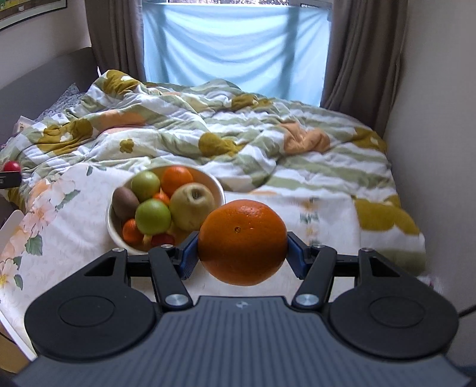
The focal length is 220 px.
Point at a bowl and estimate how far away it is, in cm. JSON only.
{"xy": [113, 223], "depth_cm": 30.2}
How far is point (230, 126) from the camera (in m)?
0.958
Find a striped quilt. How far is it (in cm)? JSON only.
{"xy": [261, 145], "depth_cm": 75.7}
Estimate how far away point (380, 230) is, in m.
0.452
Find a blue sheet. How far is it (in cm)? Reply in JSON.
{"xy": [271, 50], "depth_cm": 124.3}
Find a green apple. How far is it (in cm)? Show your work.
Pixel: (152, 214)
Opposite edges: (148, 199), (157, 234)
Size in the image = sqrt((157 - 148)^2 + (234 - 199)^2) = 36 px
Physical size: about 4.9 cm
Distance = focal length * physical size / size in the image = 220 * 4.9 / 36 = 29.9 cm
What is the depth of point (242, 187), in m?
0.638
